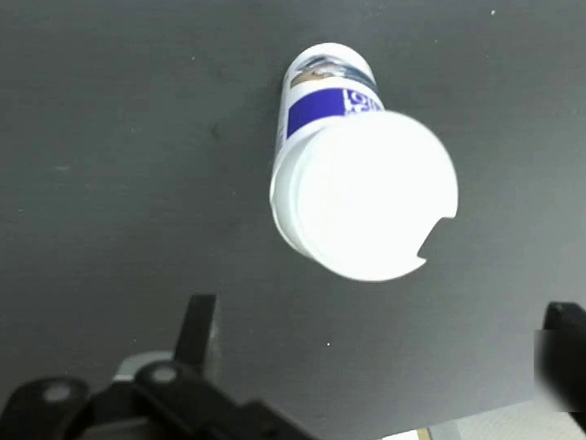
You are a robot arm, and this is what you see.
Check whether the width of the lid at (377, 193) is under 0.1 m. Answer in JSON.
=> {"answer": true}
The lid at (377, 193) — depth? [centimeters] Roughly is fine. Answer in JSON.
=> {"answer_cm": 21}
